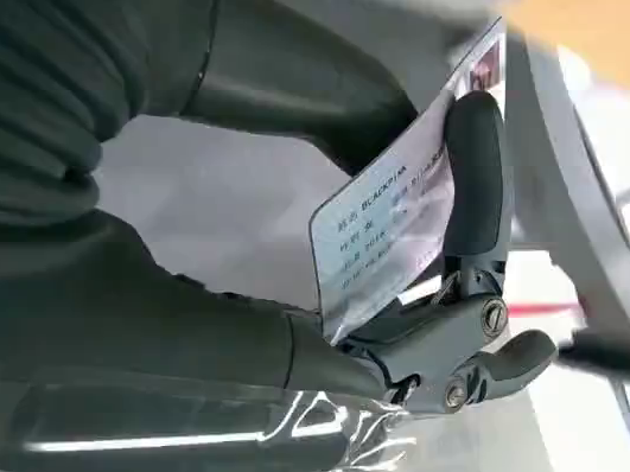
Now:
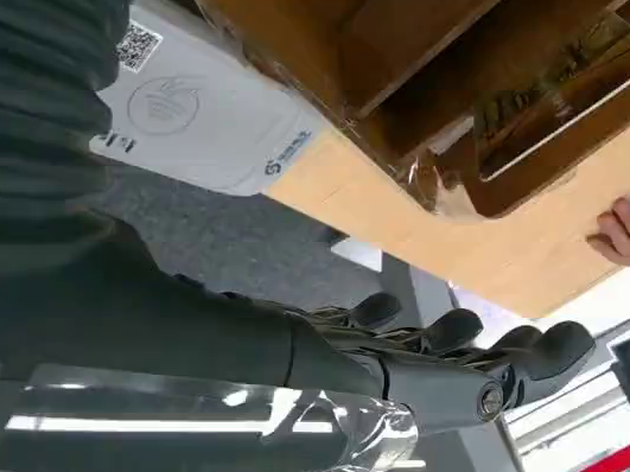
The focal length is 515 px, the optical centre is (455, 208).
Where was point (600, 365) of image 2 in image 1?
out of view
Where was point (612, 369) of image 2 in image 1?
out of view
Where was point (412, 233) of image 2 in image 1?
[618, 43]
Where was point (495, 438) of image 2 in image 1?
[619, 240]
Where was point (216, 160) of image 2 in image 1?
out of view
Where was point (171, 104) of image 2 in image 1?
out of view
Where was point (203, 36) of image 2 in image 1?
out of view
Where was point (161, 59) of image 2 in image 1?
out of view
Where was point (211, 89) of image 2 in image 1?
out of view
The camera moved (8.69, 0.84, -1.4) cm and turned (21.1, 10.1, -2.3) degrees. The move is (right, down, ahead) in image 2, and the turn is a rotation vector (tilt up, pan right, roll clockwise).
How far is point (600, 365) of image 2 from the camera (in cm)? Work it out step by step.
Same point in image 1: out of view, so can't triangulate
Estimated depth ≈ 351.3 cm
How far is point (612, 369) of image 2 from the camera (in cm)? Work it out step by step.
Same point in image 1: out of view, so can't triangulate
Estimated depth ≈ 355.0 cm
